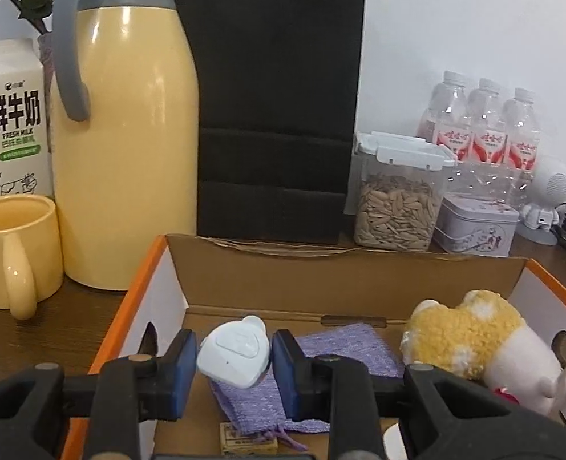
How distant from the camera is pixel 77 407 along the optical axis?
87mm

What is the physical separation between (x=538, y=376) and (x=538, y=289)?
0.112m

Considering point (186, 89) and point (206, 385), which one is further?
point (186, 89)

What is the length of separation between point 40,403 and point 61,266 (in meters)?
0.333

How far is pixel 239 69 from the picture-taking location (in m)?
0.447

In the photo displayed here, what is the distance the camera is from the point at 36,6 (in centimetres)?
38.0

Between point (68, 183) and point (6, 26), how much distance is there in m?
0.378

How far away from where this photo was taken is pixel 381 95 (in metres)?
0.576

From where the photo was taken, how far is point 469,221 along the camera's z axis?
0.505 metres

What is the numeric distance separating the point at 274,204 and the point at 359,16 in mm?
237

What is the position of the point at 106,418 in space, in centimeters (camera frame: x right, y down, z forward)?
(-3.3, 3.6, 7.0)

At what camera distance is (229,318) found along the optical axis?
344 mm

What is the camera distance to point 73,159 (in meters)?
0.321

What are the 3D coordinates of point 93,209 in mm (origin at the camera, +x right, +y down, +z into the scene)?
(-159, -18, 336)

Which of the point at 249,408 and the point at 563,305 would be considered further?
the point at 563,305

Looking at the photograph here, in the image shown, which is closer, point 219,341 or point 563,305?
point 219,341

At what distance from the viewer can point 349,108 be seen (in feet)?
1.506
